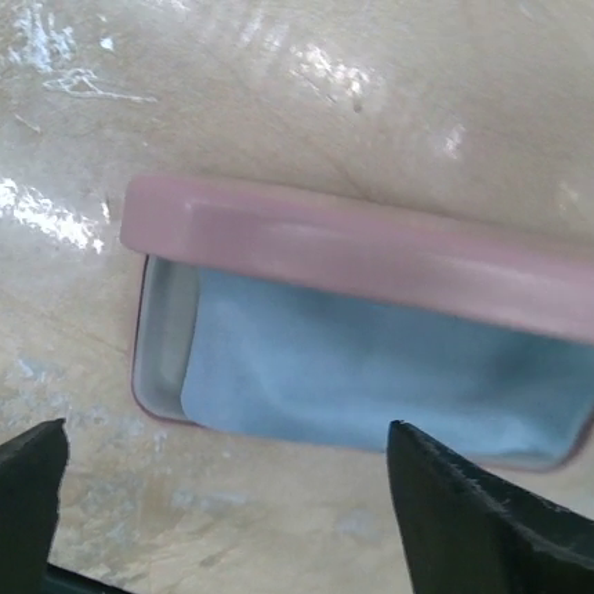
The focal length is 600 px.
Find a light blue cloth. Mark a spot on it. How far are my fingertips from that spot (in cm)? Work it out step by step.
Where the fingertips would meet: at (225, 434), depth: about 14.8 cm
Light blue cloth: at (319, 365), depth: about 19.4 cm
Ahead = object depth - fingertip depth = 19.4 - 14.8 = 4.6 cm
Right of the fingertips: about 2.8 cm
Down from the fingertips: about -1.5 cm
Straight-line distance = sqrt(ahead^2 + right^2 + down^2) = sqrt(4.6^2 + 2.8^2 + (-1.5)^2) = 5.6 cm
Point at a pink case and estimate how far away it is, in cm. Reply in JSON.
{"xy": [495, 275], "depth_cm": 11.2}
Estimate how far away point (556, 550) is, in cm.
7.2
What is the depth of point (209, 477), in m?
0.226
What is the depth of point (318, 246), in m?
0.108
